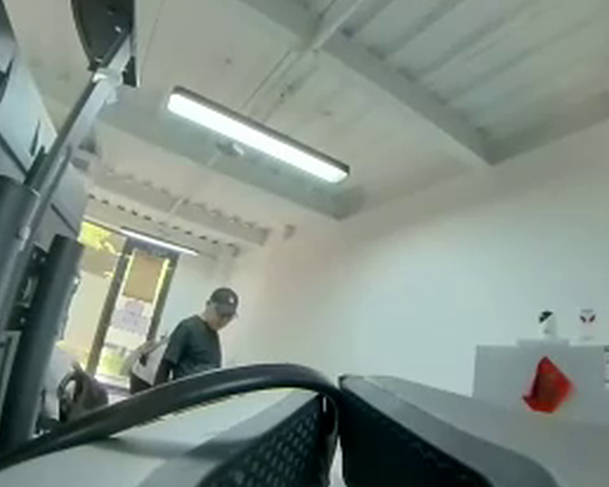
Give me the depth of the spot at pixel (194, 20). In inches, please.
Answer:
69.8in
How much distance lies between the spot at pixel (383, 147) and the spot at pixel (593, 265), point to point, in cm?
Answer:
168.2cm
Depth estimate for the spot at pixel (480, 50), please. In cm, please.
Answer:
156.4cm
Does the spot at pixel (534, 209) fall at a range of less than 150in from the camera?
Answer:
yes
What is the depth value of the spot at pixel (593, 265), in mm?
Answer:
1513mm
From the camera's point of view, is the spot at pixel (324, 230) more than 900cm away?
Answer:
no
